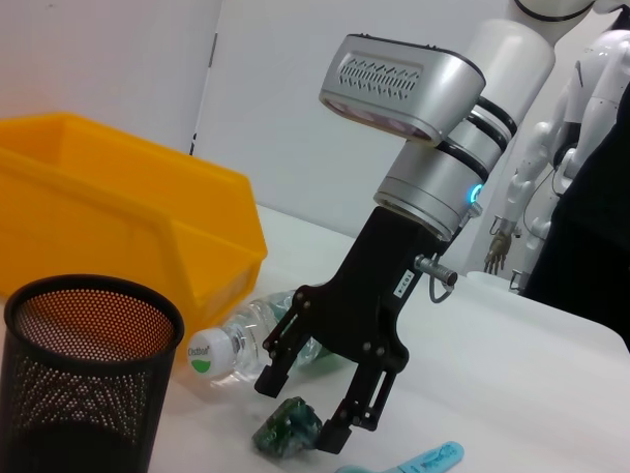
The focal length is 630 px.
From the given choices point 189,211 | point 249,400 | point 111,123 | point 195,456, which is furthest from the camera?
point 111,123

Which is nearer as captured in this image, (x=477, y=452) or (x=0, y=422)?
(x=0, y=422)

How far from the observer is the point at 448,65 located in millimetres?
335

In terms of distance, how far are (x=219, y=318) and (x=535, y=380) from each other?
311 millimetres

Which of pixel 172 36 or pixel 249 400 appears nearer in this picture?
pixel 249 400

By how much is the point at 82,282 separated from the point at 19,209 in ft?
0.484

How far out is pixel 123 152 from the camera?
1.813ft

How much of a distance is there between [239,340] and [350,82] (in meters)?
0.192

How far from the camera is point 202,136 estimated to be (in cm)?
86.4

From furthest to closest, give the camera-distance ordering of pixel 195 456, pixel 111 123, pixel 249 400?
pixel 111 123
pixel 249 400
pixel 195 456

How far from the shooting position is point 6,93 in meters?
0.495

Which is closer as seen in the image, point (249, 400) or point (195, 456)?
point (195, 456)

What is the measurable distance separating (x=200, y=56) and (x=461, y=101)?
1.742 feet

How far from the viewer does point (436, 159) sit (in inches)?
14.98

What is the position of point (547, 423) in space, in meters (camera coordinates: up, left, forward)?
(-0.157, -0.194, 0.535)

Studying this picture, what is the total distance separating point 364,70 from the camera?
35.8 centimetres

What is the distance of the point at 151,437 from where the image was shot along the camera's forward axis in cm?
32.3

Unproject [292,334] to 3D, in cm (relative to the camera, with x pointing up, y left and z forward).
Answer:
(-6.4, 1.5, 40.6)

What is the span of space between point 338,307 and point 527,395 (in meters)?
0.271

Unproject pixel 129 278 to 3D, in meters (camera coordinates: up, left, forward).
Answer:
(-0.030, 0.129, 0.439)

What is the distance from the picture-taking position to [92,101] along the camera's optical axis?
611 mm

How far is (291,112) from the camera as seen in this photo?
0.827 meters

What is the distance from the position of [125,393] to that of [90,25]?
1.298 ft
